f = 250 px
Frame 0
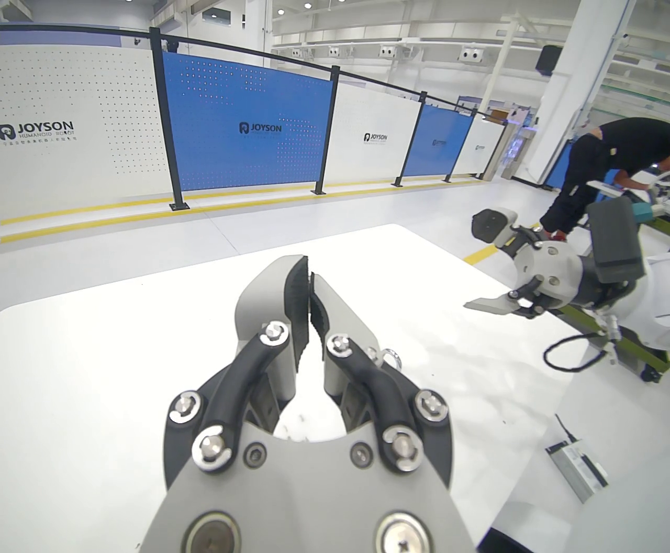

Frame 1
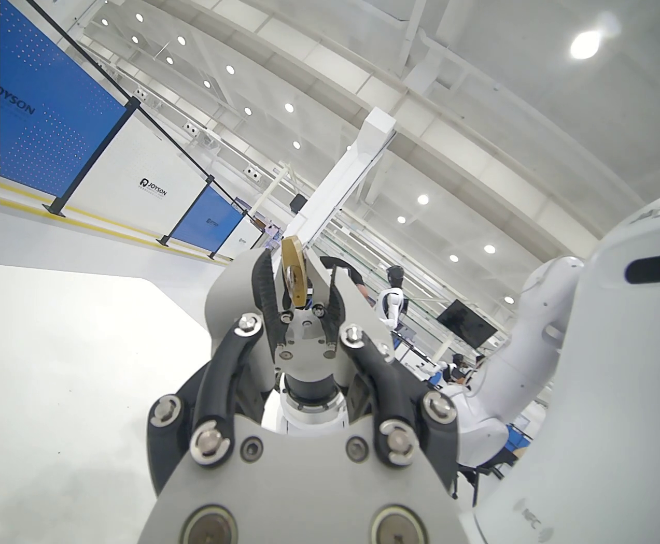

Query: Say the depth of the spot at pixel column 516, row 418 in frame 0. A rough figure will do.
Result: 35 centimeters
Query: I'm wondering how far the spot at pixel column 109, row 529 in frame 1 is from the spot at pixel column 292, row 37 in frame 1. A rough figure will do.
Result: 550 centimeters
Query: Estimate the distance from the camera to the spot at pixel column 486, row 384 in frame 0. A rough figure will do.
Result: 39 centimeters
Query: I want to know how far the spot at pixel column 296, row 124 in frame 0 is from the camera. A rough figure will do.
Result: 224 centimeters
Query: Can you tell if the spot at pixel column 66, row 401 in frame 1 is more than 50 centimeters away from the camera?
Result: No
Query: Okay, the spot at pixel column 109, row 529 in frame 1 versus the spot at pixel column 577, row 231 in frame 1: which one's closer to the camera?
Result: The spot at pixel column 109, row 529 in frame 1
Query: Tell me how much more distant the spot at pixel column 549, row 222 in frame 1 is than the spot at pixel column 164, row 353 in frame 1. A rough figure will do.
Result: 319 centimeters
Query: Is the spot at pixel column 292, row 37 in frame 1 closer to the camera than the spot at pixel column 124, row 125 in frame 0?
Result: No
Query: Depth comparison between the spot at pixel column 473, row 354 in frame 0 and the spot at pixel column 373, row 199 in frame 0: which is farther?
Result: The spot at pixel column 373, row 199 in frame 0
